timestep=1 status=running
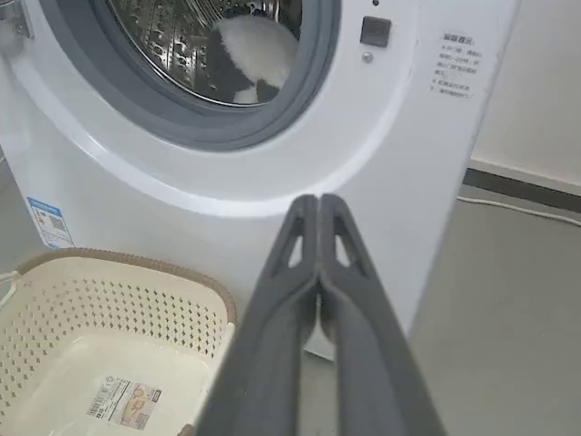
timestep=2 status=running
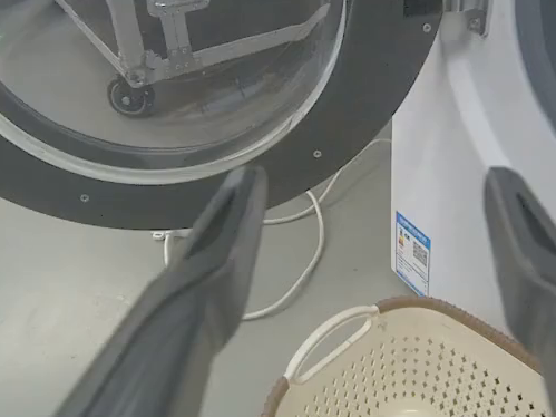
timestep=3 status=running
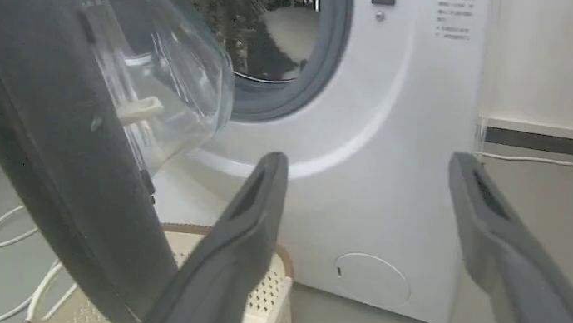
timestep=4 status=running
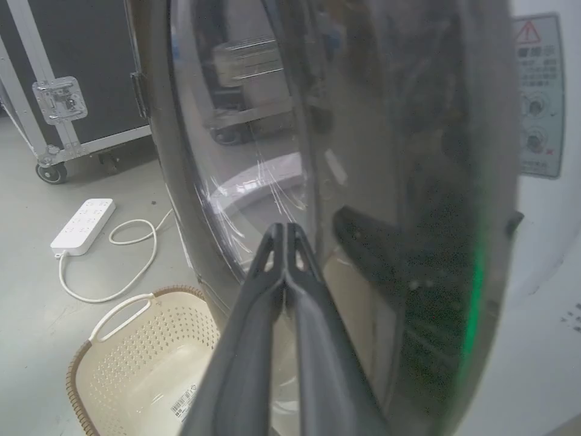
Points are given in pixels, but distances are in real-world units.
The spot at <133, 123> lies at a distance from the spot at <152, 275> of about 25 inches.
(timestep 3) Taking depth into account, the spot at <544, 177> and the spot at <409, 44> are 26 inches apart.
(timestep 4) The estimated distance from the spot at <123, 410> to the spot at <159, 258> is 15 inches.
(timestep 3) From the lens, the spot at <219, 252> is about 3 inches away.
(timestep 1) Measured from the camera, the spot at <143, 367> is 26 inches away.
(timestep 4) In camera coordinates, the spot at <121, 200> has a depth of 40 inches.
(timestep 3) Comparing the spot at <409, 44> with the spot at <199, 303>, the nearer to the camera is the spot at <199, 303>.
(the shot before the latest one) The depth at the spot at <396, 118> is 16 inches.
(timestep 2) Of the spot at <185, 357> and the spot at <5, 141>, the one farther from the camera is the spot at <5, 141>.
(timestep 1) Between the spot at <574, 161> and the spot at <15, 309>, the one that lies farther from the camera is the spot at <574, 161>.
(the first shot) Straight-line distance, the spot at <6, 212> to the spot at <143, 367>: 19 inches.
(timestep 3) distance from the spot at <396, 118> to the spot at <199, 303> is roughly 14 inches
